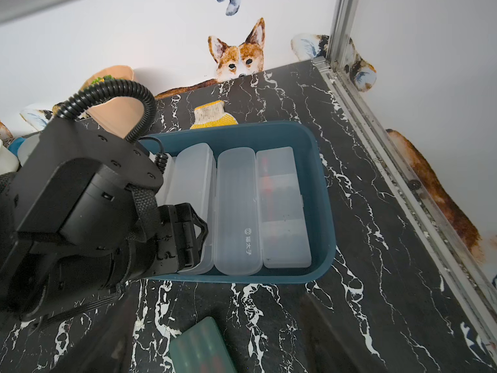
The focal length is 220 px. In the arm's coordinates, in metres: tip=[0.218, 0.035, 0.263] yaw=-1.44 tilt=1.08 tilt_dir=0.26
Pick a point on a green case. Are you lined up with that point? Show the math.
Green case: pixel (202, 347)
Where the gripper would land, going straight down: (261, 330)
Gap right in the picture ≈ -0.076 m
Gap up in the picture ≈ -0.018 m
Picture right, in the arm's axes = (cos(yaw), sin(yaw)) = (cos(-1.44), sin(-1.44)) = (0.130, -0.991)
Picture up, in the arm's axes = (-sin(yaw), cos(yaw)) = (0.991, 0.130)
Move = gap right × picture right + gap up × picture up = -0.076 × (0.130, -0.991) + (-0.018) × (0.991, 0.130) = (-0.028, 0.073) m
Goal = tip + move = (0.218, 0.035) + (-0.028, 0.073) = (0.190, 0.108) m
Length of the move = √((-0.028)² + 0.073²) = 0.078 m
Lined up (within 0.02 m)? 0.078 ≥ 0.02, so no
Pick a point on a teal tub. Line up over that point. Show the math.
Teal tub: pixel (322, 199)
Where the gripper would land, going straight down: (261, 330)
Gap right in the picture ≈ 0.102 m
Gap up in the picture ≈ 0.139 m
Picture right, in the arm's axes = (cos(yaw), sin(yaw)) = (cos(-1.44), sin(-1.44)) = (0.130, -0.991)
Picture up, in the arm's axes = (-sin(yaw), cos(yaw)) = (0.991, 0.130)
Move = gap right × picture right + gap up × picture up = 0.102 × (0.130, -0.991) + 0.139 × (0.991, 0.130) = (0.151, -0.083) m
Goal = tip + move = (0.218, 0.035) + (0.151, -0.083) = (0.369, -0.048) m
Length of the move = √(0.151² + (-0.083)²) = 0.172 m
Already lined up (within 0.02 m)? 0.172 ≥ 0.02, so no
